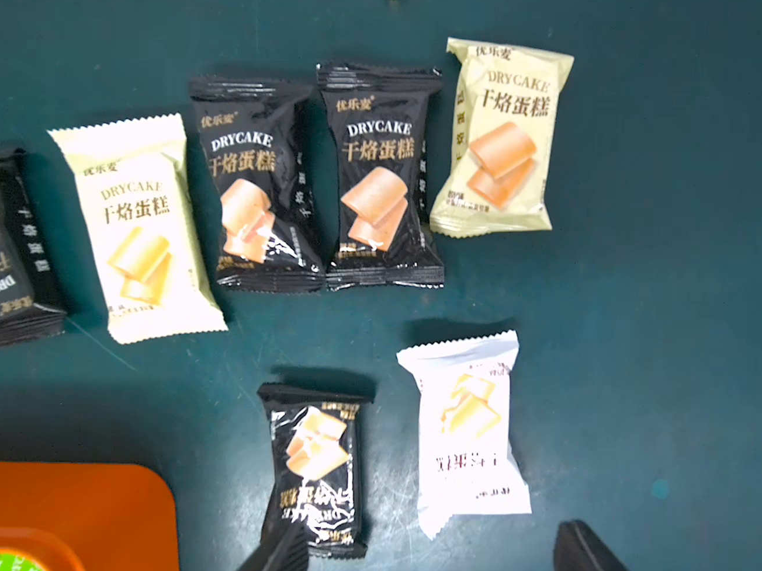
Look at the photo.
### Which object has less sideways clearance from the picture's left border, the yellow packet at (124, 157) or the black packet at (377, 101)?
the yellow packet

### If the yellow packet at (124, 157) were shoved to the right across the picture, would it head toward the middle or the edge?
the middle

